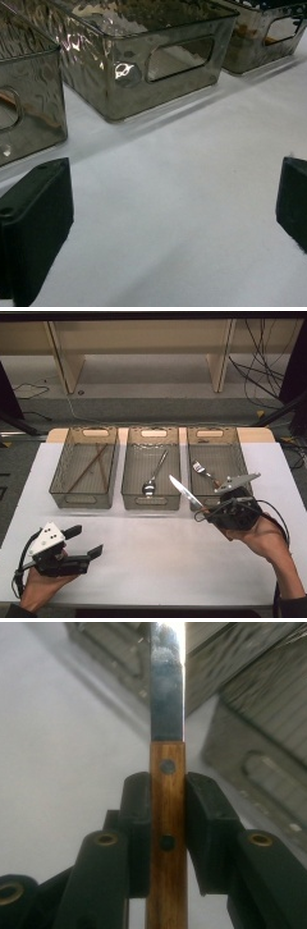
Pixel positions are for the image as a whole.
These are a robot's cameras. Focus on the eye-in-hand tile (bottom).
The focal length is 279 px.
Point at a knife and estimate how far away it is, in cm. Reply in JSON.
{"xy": [167, 814], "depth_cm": 8.6}
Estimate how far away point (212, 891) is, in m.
0.073
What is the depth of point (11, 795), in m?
0.215
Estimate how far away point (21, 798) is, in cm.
21.4
